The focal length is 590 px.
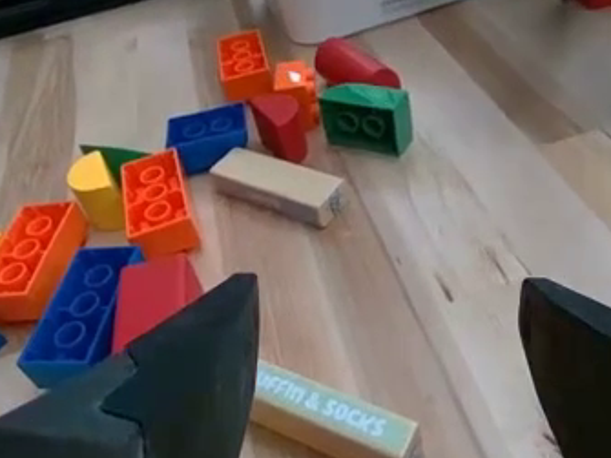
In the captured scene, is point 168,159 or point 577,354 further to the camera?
point 168,159

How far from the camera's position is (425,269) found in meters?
0.268

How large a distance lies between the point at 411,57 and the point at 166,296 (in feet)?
0.823

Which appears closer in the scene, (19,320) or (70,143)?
(19,320)

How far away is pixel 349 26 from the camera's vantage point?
434 millimetres

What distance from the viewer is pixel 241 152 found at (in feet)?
1.100

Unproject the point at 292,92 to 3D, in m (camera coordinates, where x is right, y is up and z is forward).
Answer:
(-0.007, 0.080, 0.344)

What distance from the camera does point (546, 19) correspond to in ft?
1.329

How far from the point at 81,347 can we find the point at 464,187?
7.59 inches

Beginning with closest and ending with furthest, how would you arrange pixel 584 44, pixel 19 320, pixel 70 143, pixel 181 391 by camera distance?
pixel 181 391 → pixel 19 320 → pixel 584 44 → pixel 70 143

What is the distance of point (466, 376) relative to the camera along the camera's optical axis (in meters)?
0.226

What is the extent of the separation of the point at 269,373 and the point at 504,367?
0.293 ft

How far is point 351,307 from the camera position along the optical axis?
0.261 m

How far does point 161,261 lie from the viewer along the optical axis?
26.2cm

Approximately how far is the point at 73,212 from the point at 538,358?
10.70 inches

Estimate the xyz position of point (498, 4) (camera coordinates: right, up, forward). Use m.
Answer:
(0.147, 0.170, 0.434)

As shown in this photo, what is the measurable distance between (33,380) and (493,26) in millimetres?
360

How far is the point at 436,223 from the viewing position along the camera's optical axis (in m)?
0.286

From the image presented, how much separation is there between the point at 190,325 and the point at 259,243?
0.714ft

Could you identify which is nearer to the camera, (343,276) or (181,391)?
(181,391)

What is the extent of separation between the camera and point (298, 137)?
13.18 inches

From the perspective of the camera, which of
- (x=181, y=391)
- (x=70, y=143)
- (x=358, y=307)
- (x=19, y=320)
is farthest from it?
(x=70, y=143)

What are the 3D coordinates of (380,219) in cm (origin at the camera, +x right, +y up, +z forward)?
(3.8, 0.5, 29.6)
